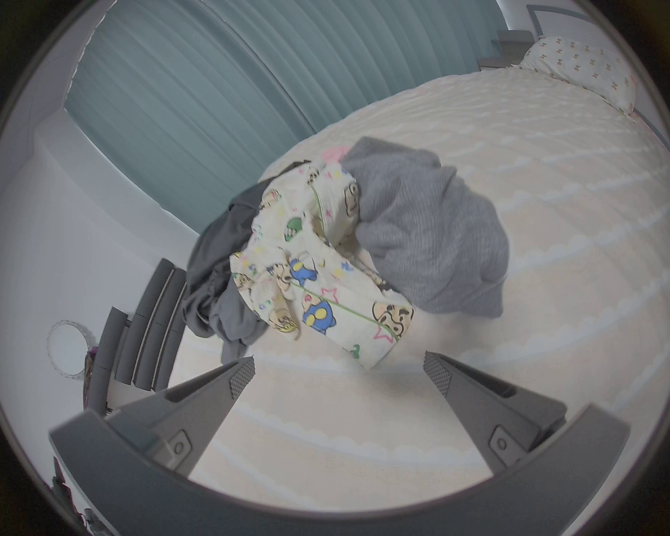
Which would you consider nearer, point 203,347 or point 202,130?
point 203,347

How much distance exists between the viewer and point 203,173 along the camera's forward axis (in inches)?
49.78

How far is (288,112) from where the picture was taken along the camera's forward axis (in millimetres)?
945

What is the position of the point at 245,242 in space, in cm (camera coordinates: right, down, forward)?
(-16.3, -4.7, 30.5)

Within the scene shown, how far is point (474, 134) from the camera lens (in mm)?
235

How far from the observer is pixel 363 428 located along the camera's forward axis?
12.3 centimetres

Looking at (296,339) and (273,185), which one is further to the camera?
(273,185)

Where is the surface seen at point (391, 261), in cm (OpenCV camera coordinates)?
(4.9, -0.6, 15.3)

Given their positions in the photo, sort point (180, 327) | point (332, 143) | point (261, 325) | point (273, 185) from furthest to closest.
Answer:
point (180, 327) > point (332, 143) > point (273, 185) > point (261, 325)

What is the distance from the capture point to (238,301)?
0.777 ft

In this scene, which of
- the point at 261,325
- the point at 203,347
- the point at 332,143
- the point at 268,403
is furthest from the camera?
the point at 332,143

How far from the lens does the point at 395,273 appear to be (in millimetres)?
151

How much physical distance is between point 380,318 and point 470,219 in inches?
4.66

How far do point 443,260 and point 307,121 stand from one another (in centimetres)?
136.0

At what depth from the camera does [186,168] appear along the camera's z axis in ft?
3.874

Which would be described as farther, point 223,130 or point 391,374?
point 223,130

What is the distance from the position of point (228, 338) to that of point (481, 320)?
30.3 cm

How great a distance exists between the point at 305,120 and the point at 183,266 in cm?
179.0

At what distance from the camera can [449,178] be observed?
12.5cm

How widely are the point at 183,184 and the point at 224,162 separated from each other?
529 mm

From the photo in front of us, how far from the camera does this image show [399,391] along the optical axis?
5.08 inches

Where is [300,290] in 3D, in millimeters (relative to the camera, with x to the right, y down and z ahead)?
(-40, 26, 211)

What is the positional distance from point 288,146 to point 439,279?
144.7 cm
